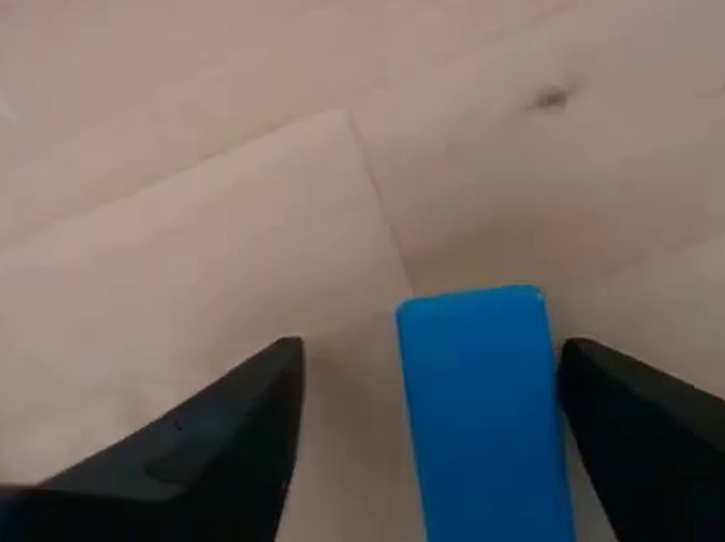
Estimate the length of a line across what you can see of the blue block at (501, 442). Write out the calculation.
Physical size ≈ 2.2 cm
Opposite edges: (415, 454), (563, 435)
Size in the image = √((563 - 415)² + (454 - 435)²) = 149 px
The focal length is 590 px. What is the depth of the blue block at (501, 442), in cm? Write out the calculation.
Distance = focal length · physical size / size in the image = 590 · 2.2 / 149 = 8.7 cm
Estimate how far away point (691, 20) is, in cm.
9.2
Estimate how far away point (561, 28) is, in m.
0.095
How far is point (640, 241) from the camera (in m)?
0.096
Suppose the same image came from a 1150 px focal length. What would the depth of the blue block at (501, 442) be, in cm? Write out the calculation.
Distance = focal length · physical size / size in the image = 1150 · 2.2 / 149 = 17.0 cm
